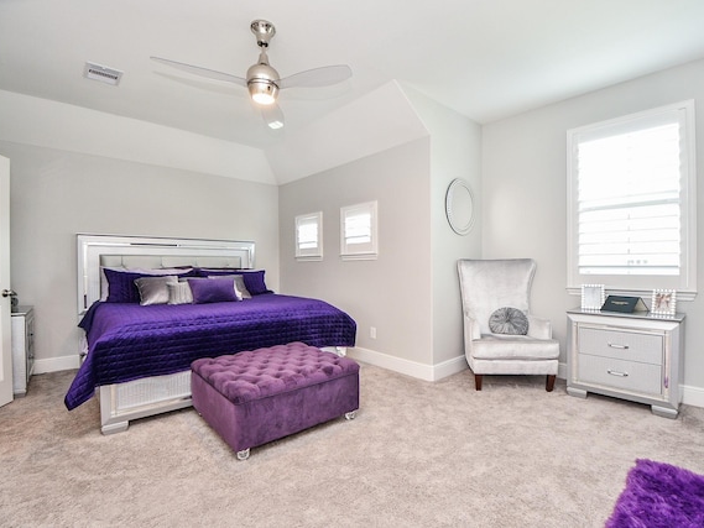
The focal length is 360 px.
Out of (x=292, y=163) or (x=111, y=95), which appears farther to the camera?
(x=292, y=163)

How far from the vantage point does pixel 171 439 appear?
2.34 m

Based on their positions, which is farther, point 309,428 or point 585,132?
point 585,132

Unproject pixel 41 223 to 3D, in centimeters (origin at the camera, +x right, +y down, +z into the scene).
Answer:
(-323, -43, 386)

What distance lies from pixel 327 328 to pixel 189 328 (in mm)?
1164

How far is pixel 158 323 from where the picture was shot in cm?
262

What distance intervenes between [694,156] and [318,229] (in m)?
3.74

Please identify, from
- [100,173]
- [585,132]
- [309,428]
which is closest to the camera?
[309,428]

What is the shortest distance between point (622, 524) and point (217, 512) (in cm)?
179

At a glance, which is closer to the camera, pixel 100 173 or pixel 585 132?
pixel 585 132

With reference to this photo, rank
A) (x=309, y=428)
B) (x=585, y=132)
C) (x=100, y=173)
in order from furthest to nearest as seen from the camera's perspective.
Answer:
(x=100, y=173)
(x=585, y=132)
(x=309, y=428)

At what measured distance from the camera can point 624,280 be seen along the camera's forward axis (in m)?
3.00

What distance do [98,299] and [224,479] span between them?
10.3ft

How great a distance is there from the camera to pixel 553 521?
1526 millimetres

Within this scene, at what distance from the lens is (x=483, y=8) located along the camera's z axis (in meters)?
2.18

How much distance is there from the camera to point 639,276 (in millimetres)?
2919

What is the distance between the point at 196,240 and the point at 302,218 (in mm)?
1416

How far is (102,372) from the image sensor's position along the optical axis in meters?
2.33

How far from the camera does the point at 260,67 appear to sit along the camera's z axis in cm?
231

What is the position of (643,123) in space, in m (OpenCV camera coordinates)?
(2.46, -1.19, 2.88)

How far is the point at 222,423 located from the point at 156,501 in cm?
51

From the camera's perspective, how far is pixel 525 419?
98.7 inches

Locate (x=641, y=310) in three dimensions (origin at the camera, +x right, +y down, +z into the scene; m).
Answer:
(2.43, 0.39, 2.88)
